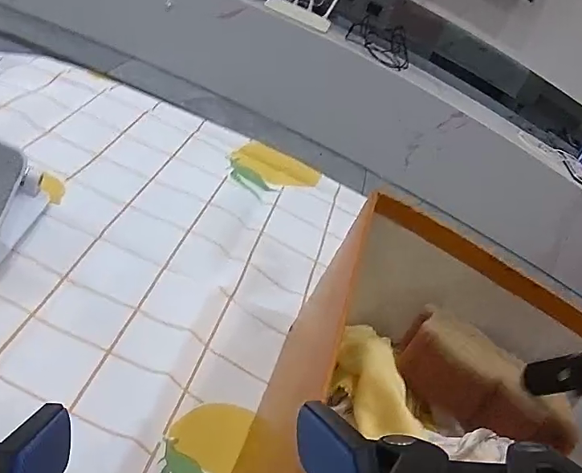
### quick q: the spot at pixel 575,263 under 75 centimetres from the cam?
no

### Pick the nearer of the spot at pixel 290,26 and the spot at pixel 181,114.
Closer: the spot at pixel 181,114

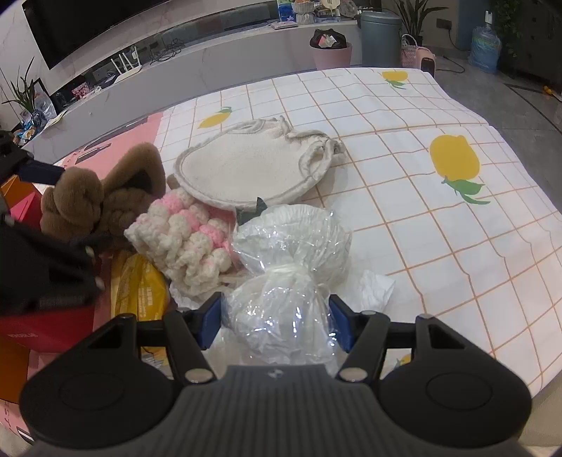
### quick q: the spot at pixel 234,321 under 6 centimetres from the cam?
no

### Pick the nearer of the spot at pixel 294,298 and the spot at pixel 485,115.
Closer: the spot at pixel 294,298

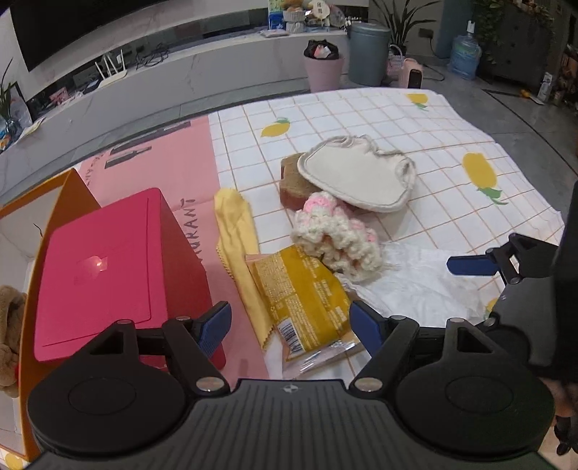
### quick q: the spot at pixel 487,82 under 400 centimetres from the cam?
yes

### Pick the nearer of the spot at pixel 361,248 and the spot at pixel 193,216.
Closer: the spot at pixel 361,248

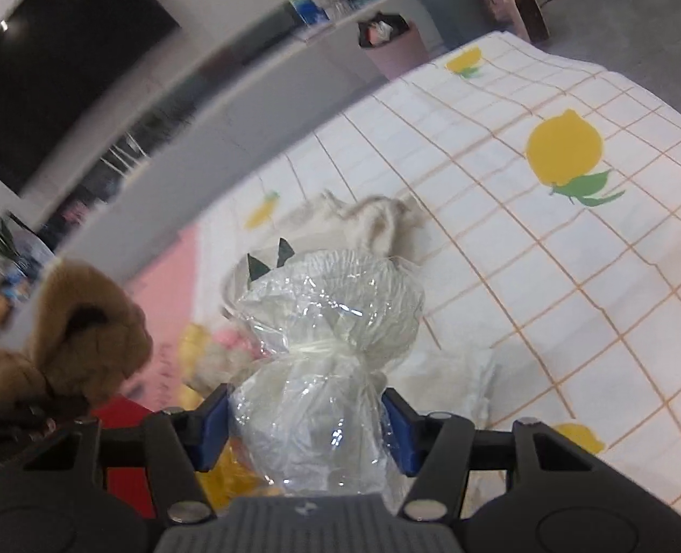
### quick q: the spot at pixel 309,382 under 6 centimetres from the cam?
no

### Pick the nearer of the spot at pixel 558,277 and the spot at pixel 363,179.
Closer: the spot at pixel 558,277

